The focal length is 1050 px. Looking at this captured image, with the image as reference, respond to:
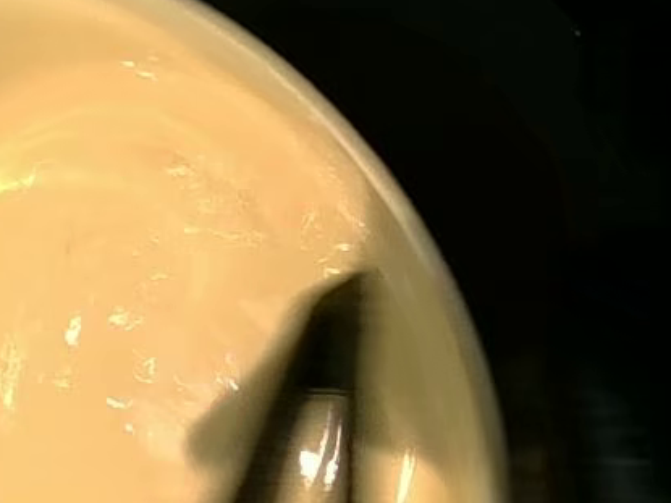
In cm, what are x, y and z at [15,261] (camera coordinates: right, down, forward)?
(-5.1, 0.2, 16.8)

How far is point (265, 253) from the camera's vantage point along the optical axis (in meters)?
0.155

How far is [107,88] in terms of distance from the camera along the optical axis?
6.15 inches

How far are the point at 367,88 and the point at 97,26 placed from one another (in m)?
0.040

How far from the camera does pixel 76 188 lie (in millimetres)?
162

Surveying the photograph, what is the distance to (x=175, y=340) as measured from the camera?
16.2 cm

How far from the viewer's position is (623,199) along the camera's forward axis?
15.1cm

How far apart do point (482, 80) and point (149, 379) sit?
0.223ft

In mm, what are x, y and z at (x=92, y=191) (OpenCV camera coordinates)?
(-37, -9, 162)

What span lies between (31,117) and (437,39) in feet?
0.201

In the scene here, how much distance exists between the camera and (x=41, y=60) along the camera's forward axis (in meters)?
0.155

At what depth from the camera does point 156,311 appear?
16.2 cm

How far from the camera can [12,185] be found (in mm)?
165

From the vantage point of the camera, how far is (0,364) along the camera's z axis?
0.563 feet

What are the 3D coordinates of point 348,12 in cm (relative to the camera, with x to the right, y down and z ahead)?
(0.2, -3.5, 16.0)
